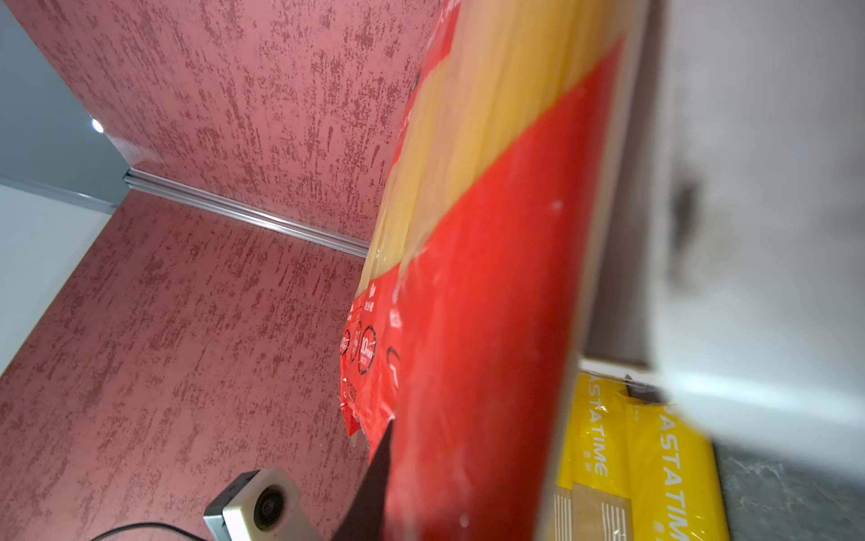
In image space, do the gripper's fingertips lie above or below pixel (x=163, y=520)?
above
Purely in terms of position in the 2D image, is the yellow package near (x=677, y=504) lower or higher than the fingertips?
lower
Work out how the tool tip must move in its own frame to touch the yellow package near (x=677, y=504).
right by 240mm, down by 234mm, forward by 104mm
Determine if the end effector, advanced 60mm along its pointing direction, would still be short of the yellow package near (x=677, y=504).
yep
